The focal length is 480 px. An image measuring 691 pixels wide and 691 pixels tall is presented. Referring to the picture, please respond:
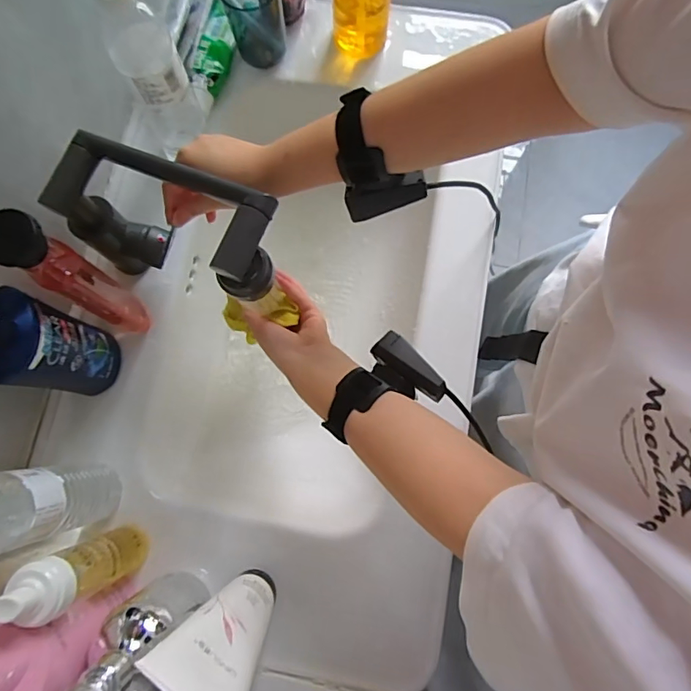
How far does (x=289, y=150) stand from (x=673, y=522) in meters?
0.342

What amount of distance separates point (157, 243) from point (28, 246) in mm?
146

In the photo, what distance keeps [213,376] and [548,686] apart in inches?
20.11

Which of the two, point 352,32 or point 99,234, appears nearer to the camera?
point 99,234

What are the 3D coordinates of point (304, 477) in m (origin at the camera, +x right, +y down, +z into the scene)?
(-0.052, 0.168, 0.609)

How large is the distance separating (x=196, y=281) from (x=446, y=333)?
1.031ft

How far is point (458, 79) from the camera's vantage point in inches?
12.27

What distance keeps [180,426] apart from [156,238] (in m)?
0.233

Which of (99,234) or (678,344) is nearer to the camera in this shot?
(678,344)

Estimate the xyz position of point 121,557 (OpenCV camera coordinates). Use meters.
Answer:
(-0.217, 0.205, 0.461)

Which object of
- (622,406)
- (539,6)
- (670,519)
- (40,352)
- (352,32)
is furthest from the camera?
(539,6)

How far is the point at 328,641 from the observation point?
49.2 centimetres

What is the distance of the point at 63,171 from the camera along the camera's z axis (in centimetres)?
40.4

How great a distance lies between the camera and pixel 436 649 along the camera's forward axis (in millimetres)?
485

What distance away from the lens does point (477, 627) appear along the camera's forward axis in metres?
0.282

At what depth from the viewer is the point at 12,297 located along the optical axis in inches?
15.33

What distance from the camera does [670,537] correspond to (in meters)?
0.213

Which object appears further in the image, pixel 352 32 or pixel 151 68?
pixel 352 32

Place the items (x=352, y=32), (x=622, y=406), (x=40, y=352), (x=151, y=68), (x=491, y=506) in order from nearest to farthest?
(x=622, y=406), (x=491, y=506), (x=40, y=352), (x=151, y=68), (x=352, y=32)

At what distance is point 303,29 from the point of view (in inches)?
25.11

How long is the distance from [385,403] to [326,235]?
1.264 feet

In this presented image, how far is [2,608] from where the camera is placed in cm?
32.6

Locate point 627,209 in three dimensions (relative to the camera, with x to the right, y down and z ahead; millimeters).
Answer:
(192, -93, 331)
